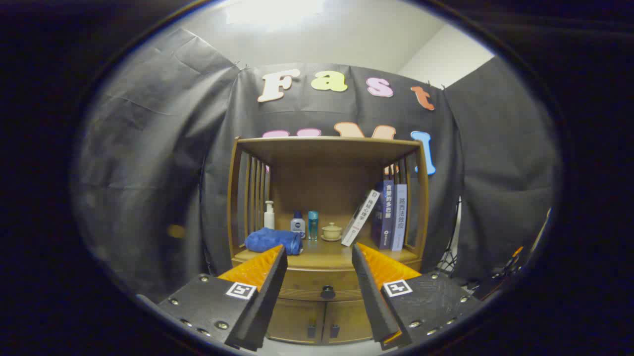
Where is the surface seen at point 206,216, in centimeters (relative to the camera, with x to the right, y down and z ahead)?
(-58.6, 18.8, 67.4)

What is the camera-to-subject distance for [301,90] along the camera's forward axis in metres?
0.879

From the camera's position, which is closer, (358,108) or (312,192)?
(312,192)

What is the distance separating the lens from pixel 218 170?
2.366ft

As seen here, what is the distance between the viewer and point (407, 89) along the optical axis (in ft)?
3.026

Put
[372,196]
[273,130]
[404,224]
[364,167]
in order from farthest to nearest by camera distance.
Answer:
1. [273,130]
2. [364,167]
3. [372,196]
4. [404,224]

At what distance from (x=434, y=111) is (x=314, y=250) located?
53.09 inches

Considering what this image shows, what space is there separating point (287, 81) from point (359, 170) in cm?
85.1

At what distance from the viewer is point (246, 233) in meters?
0.474

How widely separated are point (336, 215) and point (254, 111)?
2.760 feet

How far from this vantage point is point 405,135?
2.840 feet

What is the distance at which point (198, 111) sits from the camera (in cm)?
58.9

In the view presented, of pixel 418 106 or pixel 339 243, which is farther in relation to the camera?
pixel 418 106

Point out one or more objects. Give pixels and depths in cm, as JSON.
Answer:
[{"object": "wooden cabinet", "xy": [326, 277], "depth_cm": 35.3}]

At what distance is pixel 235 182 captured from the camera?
417 millimetres

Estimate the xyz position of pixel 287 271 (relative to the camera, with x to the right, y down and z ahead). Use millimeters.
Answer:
(-85, 258, 359)

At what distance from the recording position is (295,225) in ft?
2.153

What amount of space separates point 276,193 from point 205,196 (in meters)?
0.389
